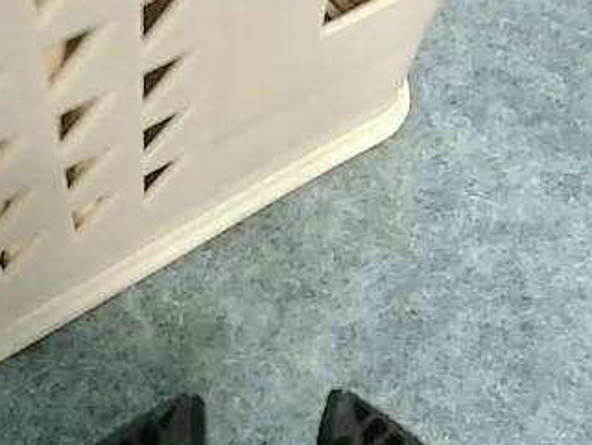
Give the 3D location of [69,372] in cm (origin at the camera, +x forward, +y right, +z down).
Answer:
(17.1, -4.7, 3.1)

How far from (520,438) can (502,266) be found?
4.2 centimetres

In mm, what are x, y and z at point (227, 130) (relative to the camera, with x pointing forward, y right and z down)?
(164, -13, -18)

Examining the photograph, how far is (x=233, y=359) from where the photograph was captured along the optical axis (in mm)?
178

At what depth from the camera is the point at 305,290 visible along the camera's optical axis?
0.620 feet

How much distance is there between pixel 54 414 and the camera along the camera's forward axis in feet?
0.545

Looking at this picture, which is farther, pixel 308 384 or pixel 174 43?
pixel 308 384

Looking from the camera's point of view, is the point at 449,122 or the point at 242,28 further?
the point at 449,122

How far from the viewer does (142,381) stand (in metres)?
0.172

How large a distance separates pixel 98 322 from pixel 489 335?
88 millimetres

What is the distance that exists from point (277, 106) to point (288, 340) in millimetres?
51

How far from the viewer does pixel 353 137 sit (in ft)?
0.683

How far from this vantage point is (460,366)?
0.608ft

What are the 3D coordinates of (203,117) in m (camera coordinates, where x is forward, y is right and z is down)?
(0.153, -0.017, -0.019)

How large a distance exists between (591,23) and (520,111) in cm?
4.3

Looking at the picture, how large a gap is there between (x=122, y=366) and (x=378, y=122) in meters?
0.089

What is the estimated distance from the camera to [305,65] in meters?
0.164

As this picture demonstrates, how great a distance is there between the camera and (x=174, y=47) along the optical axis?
0.129 metres

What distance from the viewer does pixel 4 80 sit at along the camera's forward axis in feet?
0.357
